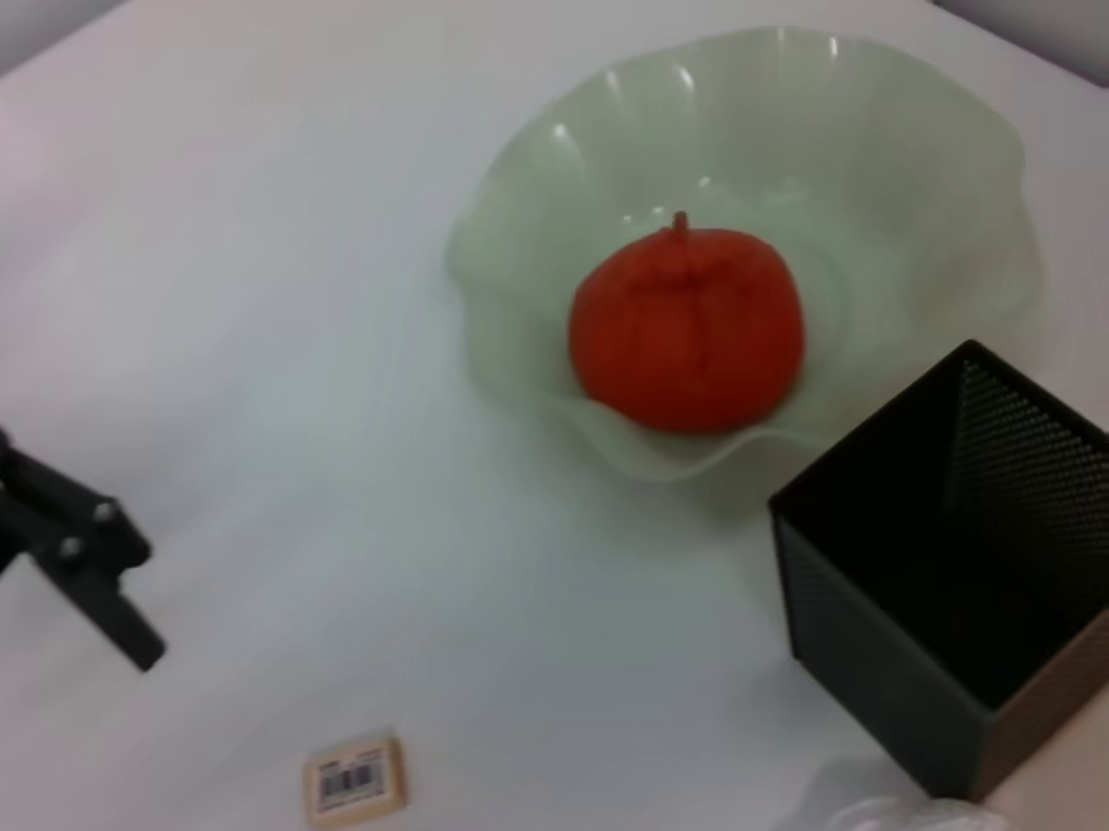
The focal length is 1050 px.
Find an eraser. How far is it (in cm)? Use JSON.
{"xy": [356, 781], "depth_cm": 35.3}
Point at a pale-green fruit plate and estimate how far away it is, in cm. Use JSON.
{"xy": [901, 156], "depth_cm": 41.9}
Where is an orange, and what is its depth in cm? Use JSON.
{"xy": [688, 331], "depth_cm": 37.8}
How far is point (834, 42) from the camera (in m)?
0.44
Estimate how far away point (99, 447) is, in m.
0.48
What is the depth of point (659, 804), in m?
0.34
